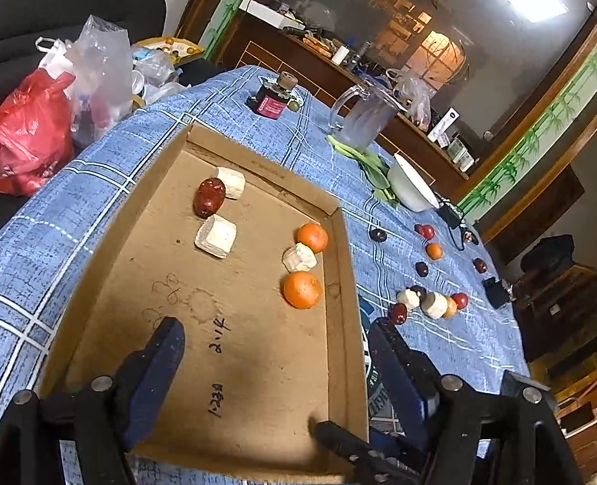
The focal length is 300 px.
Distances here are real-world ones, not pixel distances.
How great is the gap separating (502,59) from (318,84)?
84.7 cm

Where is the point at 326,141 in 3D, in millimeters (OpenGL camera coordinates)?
(60, 207, -598)

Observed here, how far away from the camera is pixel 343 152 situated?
599mm

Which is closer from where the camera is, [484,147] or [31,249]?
[31,249]

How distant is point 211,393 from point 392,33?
1397 mm

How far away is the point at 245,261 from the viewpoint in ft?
0.881

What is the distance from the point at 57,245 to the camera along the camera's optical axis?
162 mm

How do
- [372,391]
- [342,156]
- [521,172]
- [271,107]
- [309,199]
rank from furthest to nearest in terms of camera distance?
1. [521,172]
2. [342,156]
3. [271,107]
4. [309,199]
5. [372,391]

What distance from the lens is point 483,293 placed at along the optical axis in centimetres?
63.1

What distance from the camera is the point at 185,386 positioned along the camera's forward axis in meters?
0.168

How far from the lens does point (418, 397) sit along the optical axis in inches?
2.74

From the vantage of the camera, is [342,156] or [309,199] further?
[342,156]

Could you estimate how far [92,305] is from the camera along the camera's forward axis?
0.157m

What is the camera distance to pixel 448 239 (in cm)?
67.0

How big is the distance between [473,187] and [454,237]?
56.9 centimetres

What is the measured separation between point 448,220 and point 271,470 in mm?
763

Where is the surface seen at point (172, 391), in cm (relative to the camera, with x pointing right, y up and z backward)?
(-7.7, -9.4, -16.1)

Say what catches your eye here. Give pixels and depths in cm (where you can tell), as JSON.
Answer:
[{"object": "cardboard tray", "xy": [131, 273], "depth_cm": 19.4}, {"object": "red bag", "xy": [23, 140]}]
